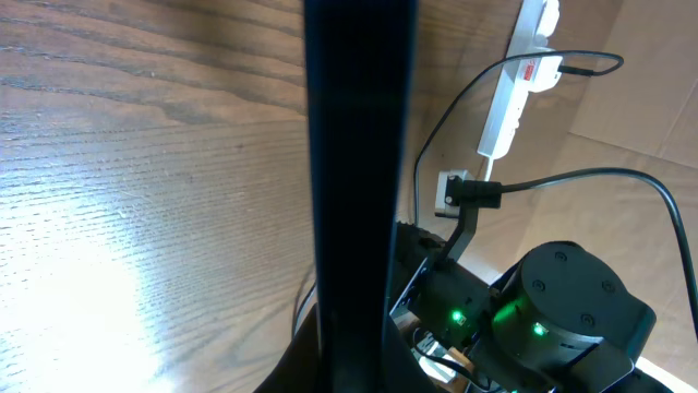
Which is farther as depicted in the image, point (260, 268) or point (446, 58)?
point (446, 58)

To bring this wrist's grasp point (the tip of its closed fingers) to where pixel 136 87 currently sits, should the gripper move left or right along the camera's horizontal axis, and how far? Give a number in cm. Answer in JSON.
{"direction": "left", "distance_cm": 11.3}

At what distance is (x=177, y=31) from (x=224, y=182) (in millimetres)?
98

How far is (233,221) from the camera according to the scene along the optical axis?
0.266 metres

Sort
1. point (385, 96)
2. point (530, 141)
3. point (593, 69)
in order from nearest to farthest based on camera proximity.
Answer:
point (385, 96) → point (530, 141) → point (593, 69)

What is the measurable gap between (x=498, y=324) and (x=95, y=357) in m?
0.266

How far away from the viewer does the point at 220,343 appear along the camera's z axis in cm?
31.0

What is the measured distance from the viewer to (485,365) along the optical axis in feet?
0.818

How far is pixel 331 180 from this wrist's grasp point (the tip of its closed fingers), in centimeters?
5.8

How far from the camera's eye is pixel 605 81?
2.427 ft

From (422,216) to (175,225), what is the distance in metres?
0.322

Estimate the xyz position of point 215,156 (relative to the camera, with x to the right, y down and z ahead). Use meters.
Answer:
(-0.090, -0.027, 0.234)

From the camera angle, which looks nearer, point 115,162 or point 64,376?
point 115,162

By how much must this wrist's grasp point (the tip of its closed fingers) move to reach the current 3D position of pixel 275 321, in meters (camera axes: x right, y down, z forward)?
(-0.074, 0.089, 0.255)

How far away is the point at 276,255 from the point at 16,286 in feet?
0.553

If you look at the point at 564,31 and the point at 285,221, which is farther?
the point at 564,31

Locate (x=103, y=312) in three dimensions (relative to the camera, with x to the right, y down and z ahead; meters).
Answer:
(-0.159, 0.074, 0.224)

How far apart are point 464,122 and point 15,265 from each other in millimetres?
436

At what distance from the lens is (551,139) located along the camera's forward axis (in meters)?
0.741

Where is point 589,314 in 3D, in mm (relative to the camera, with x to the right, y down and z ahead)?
(128, 63, 189)

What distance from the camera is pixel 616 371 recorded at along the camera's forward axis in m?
0.181

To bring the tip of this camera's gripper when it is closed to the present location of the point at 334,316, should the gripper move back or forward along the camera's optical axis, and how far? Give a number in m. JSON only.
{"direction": "back", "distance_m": 0.033}

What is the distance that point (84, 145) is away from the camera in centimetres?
18.1

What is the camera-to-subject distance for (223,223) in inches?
10.23

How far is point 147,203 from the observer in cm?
21.6

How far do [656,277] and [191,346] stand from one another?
896 mm

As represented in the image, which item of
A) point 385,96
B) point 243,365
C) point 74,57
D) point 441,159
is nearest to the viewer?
point 385,96
